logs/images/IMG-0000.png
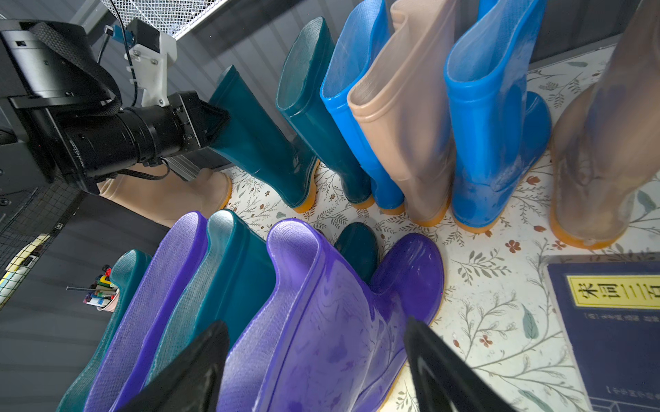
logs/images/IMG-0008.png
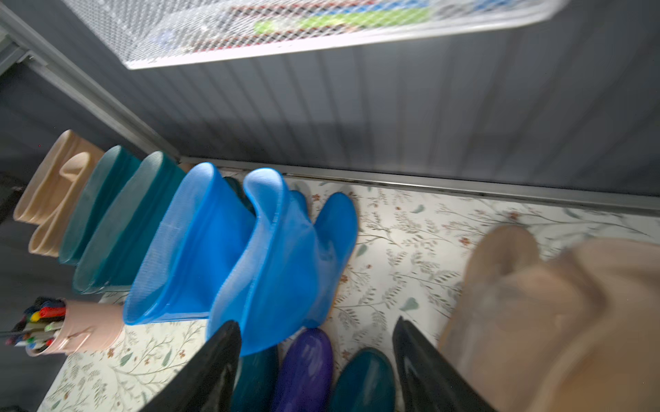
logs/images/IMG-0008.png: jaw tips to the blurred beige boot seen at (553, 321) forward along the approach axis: 4.1cm
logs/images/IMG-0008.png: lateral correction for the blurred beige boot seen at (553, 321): right
